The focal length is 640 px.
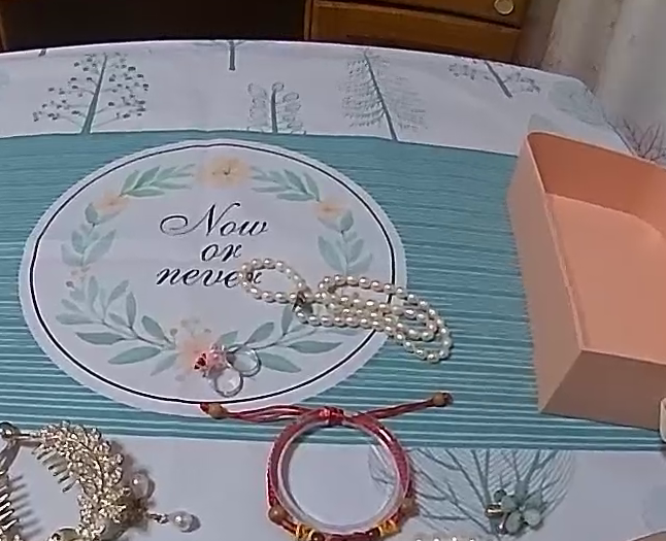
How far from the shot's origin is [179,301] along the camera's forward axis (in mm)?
307

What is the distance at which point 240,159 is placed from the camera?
0.396 meters

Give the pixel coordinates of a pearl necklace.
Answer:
(355,305)

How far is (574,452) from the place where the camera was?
276 millimetres

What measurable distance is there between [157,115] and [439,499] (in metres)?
0.315

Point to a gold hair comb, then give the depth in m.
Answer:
(51, 511), 0.220 m

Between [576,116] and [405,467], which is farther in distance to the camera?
[576,116]

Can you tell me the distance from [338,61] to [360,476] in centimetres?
36.6

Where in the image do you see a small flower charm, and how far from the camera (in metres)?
(520, 511), 0.250 metres

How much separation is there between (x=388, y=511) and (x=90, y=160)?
283 millimetres

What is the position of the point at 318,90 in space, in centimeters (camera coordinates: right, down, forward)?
(-0.7, -13.8, 47.1)

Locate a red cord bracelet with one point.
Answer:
[339,480]

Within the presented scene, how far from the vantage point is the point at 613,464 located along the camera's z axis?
0.900 ft

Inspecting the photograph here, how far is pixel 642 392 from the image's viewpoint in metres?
0.272

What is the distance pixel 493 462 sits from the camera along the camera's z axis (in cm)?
26.6

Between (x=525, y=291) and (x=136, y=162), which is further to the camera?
(x=136, y=162)

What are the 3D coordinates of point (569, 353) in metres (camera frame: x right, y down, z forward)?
(0.106, 0.033, 0.266)

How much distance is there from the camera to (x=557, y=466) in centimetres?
26.9

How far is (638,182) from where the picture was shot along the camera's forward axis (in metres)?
0.399

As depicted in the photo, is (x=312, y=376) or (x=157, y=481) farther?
(x=312, y=376)

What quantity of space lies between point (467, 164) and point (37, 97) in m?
0.318

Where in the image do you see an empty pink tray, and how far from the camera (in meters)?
(628, 290), 0.359 meters
